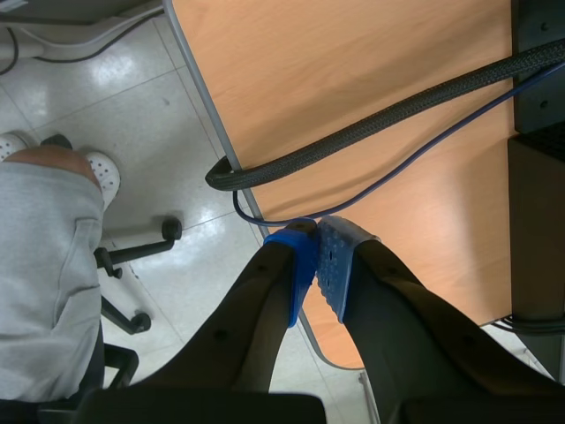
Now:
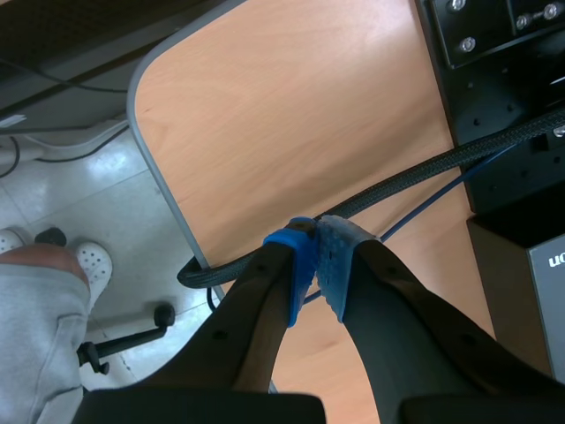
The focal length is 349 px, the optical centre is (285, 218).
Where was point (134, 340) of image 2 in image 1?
[143, 251]
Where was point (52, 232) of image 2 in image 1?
[57, 139]
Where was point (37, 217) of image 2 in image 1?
[41, 122]
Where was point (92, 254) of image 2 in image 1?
[99, 165]
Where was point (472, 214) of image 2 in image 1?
[515, 133]
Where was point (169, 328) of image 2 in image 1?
[176, 241]
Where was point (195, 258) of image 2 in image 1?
[226, 158]
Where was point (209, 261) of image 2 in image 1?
[241, 162]
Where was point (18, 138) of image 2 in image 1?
[15, 30]
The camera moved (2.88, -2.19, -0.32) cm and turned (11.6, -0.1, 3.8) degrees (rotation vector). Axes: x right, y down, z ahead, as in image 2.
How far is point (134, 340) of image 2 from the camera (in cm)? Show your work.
Match in image 1: (143, 251)
Lens distortion: small
Corrected for the turn = (143, 251) rotated by (-11.6, 0.1, -3.8) degrees = (143, 335)
Parallax in x = 143 - 134 = 9 px, too small to triangulate
Estimated depth ≈ 100.9 cm
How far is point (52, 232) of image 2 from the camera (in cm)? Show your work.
Match in image 1: (57, 139)
Lens distortion: small
Corrected for the turn = (57, 139) rotated by (-11.6, 0.1, -3.8) degrees = (60, 226)
Parallax in x = 60 - 52 = 8 px, too small to triangulate
Estimated depth ≈ 102.3 cm
